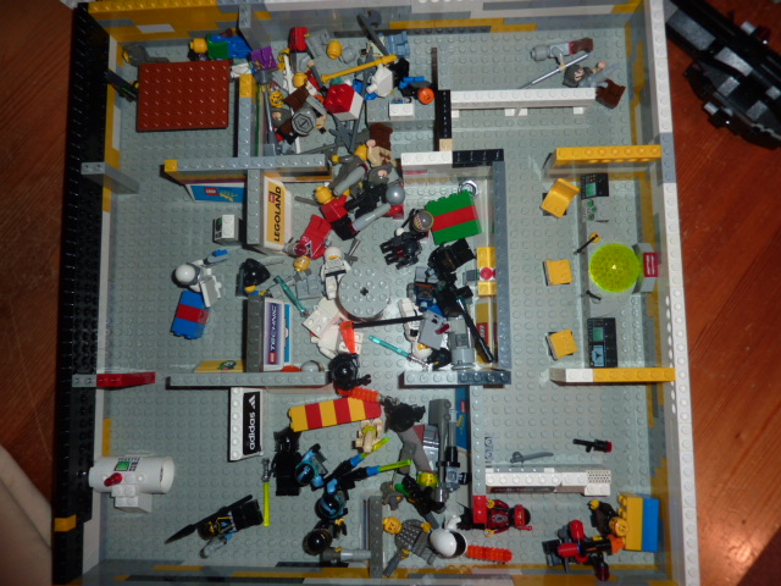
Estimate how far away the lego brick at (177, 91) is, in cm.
39.1
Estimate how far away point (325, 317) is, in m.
0.378
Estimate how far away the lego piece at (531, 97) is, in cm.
38.0
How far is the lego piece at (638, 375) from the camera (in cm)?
33.7
